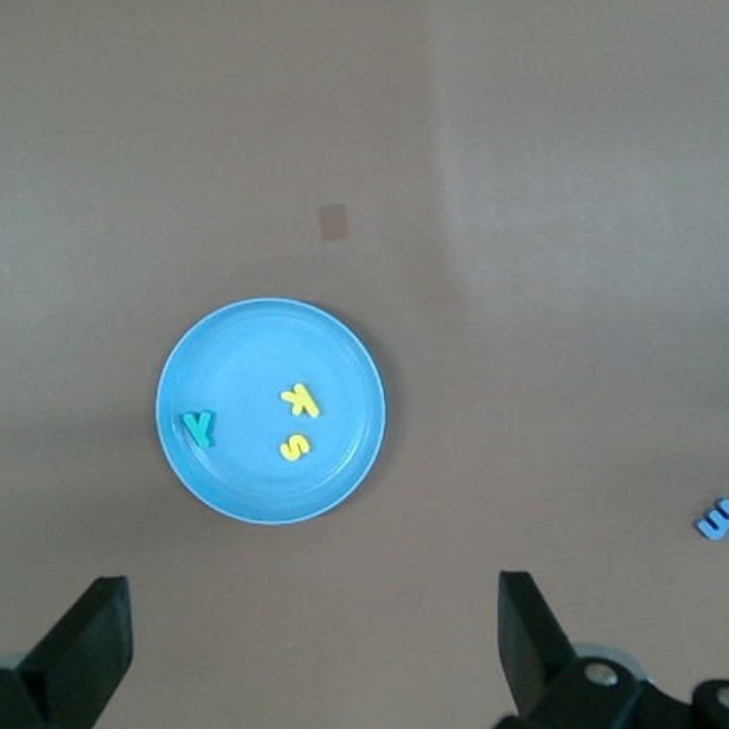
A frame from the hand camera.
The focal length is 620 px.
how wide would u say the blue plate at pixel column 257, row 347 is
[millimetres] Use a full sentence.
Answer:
The real width of the blue plate at pixel column 257, row 347 is roughly 198 mm.
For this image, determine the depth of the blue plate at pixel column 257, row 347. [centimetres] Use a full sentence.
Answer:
From where the picture was taken, the blue plate at pixel column 257, row 347 is about 55.2 cm away.
